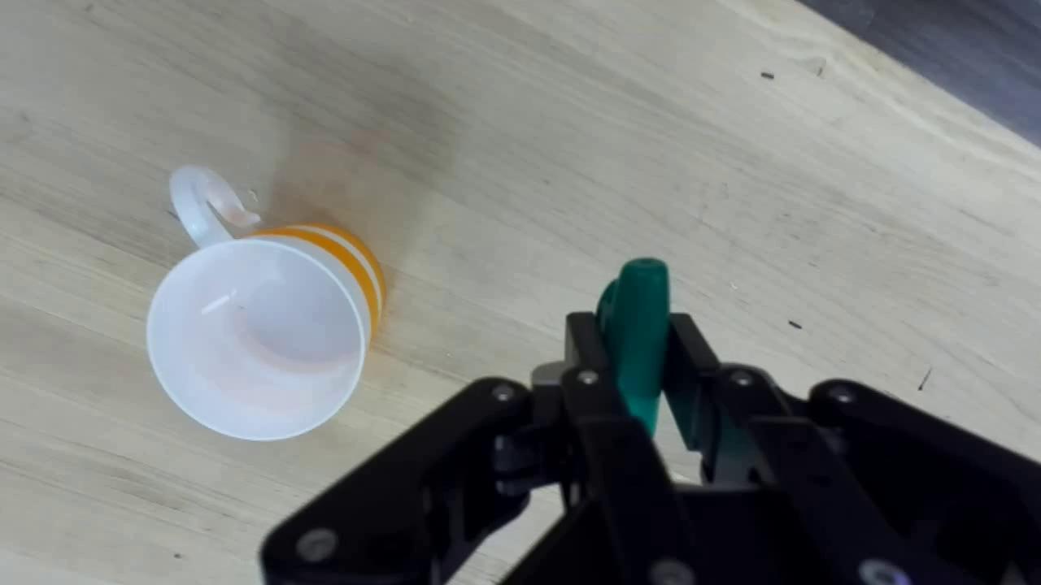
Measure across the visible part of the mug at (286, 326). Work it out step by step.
True size ≈ 7.1 cm
Edge pixels: (160, 282), (366, 354)
Size in the image = √((366 − 160)² + (354 − 282)²) = 218 px
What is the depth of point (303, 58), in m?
0.263
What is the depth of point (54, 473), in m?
0.296
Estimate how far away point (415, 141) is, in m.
0.275
